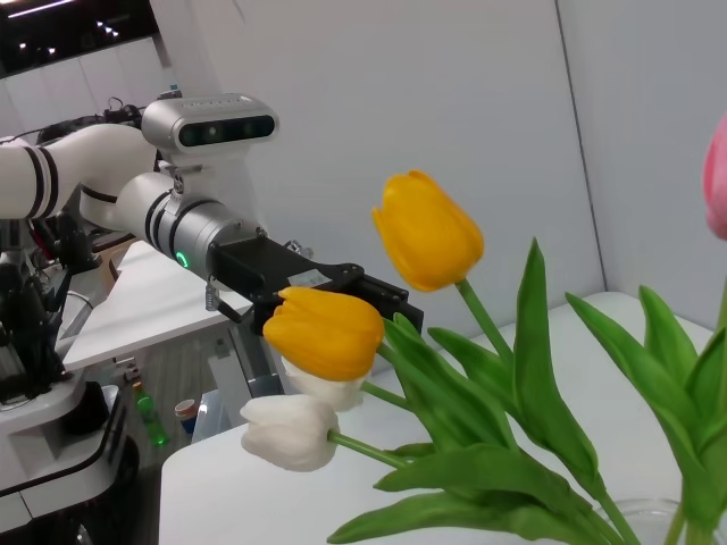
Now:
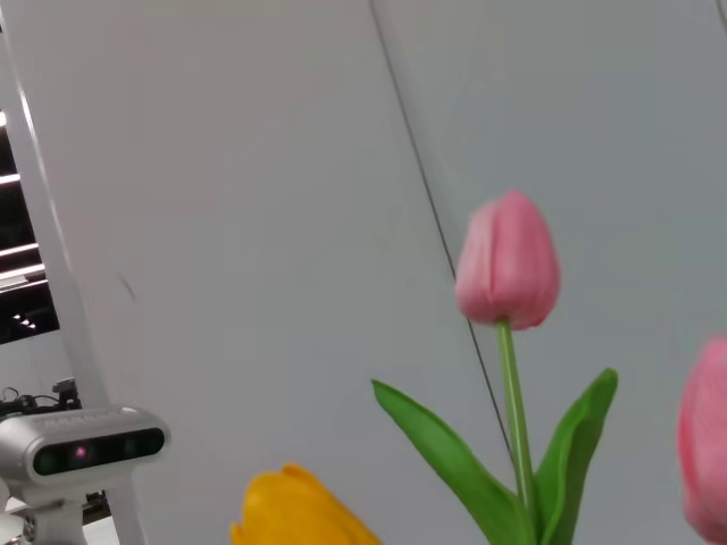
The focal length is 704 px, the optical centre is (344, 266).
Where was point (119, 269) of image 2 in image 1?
out of view
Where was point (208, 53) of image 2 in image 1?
out of view
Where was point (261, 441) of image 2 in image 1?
[359, 155]
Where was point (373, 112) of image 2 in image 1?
out of view
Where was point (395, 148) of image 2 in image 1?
out of view
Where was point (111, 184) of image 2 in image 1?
out of view
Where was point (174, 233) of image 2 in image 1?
out of view
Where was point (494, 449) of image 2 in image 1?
[570, 170]
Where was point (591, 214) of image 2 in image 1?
out of view
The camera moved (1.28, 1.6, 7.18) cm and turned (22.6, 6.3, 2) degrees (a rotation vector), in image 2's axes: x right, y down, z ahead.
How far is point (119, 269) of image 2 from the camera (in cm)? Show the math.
Match in image 1: out of view, so can't triangulate
Depth by eye: about 66.6 cm
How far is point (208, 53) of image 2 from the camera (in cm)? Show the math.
Match in image 1: out of view, so can't triangulate
Depth by eye: about 72.3 cm
